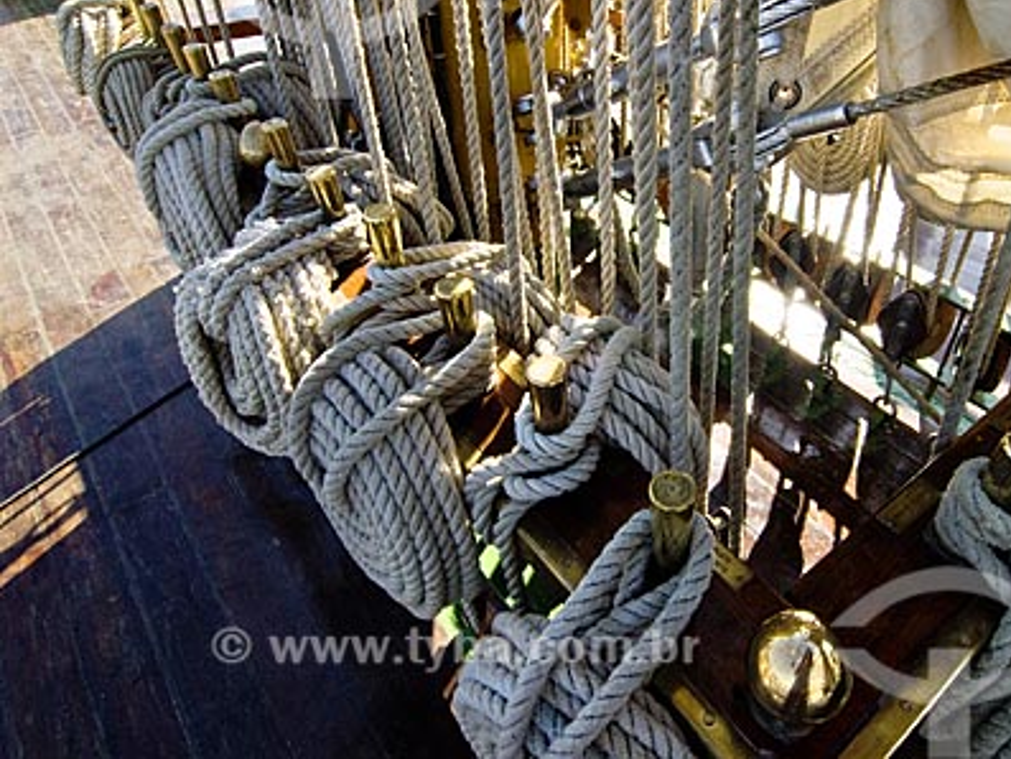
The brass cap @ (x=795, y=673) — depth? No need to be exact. The brass cap @ (x=795, y=673) has a depth from the camera of 688 millimetres.
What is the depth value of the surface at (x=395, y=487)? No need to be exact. As far as I can tell, the surface at (x=395, y=487) is 925 millimetres from the camera.
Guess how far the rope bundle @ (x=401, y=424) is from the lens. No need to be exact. In this image, the depth of the rope bundle @ (x=401, y=424) is roughly 941 millimetres.
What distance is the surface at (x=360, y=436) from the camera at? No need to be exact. Measured from the camera, the surface at (x=360, y=436) is 922 millimetres away.
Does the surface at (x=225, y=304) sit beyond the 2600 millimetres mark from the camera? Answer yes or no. no
